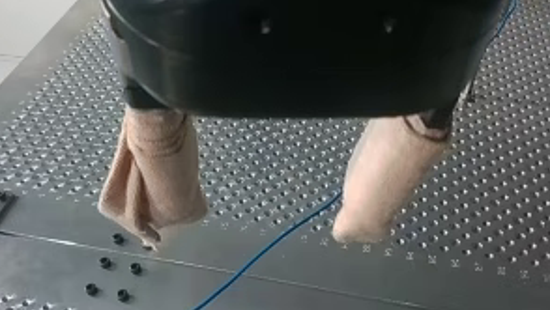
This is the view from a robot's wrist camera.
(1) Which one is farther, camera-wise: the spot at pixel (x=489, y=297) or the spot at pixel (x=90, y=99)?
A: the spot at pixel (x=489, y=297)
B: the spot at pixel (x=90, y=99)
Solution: B: the spot at pixel (x=90, y=99)
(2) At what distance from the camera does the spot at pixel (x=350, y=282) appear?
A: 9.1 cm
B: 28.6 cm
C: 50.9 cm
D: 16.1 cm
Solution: C: 50.9 cm
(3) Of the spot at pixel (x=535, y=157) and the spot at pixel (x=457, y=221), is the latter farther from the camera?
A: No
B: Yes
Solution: A: No
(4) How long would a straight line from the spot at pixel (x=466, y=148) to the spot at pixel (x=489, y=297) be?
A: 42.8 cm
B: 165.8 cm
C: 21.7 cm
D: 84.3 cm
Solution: C: 21.7 cm
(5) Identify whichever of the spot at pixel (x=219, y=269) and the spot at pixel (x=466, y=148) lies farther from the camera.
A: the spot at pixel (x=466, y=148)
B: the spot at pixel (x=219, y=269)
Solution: A: the spot at pixel (x=466, y=148)
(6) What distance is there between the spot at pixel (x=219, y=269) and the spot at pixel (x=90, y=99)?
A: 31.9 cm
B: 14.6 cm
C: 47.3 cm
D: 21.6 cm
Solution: A: 31.9 cm
